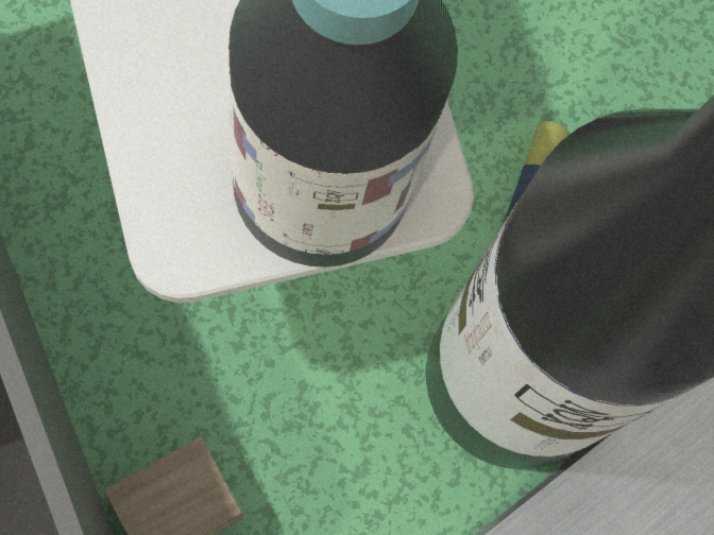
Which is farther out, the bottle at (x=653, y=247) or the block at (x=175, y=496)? The block.
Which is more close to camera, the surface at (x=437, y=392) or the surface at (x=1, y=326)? The surface at (x=1, y=326).
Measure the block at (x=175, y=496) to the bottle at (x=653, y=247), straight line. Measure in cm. 23.3 cm.
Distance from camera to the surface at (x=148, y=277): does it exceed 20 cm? Yes.
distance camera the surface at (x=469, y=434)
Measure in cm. 47.5 cm.
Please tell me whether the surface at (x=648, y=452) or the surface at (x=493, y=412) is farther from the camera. The surface at (x=648, y=452).
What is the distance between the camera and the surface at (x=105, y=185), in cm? 51.7 cm.
